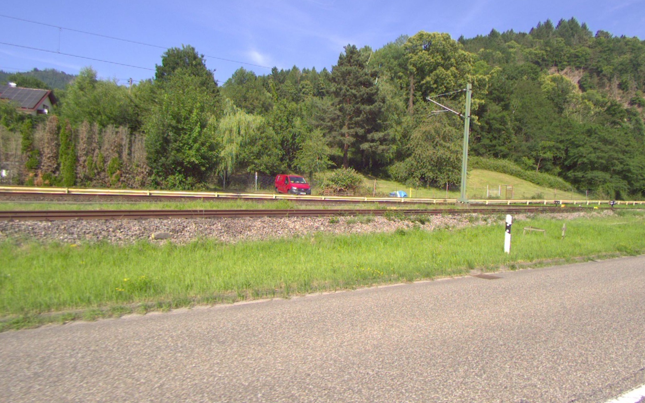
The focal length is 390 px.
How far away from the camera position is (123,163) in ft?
80.3

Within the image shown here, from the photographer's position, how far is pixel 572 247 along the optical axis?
12287 millimetres

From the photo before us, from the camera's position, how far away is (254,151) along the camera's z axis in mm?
38990

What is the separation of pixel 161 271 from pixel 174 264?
111 cm

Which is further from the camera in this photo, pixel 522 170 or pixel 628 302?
pixel 522 170

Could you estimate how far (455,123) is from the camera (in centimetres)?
6662

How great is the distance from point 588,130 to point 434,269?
83.6m

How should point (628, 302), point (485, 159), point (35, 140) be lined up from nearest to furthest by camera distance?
point (628, 302) → point (35, 140) → point (485, 159)

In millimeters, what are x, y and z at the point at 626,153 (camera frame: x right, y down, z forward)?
(53164, -8129, 71210)

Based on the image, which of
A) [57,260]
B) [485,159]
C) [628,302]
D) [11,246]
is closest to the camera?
[628,302]

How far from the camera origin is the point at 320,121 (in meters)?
52.0

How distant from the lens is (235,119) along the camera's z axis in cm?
3828

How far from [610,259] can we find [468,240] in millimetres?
3661

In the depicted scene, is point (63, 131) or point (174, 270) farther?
point (63, 131)

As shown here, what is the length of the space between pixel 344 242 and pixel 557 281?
5210 mm

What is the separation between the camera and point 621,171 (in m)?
76.0

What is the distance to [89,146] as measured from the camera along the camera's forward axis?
2358cm

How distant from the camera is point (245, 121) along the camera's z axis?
130 feet

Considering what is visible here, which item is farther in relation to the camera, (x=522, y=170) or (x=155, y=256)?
(x=522, y=170)

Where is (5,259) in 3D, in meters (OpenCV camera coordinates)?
(-5.69, 1.01, 6.80)

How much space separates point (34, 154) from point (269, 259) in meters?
20.9

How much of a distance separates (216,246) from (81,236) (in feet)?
9.51

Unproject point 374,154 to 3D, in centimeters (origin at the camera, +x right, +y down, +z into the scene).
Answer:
(749, -644, 5688)
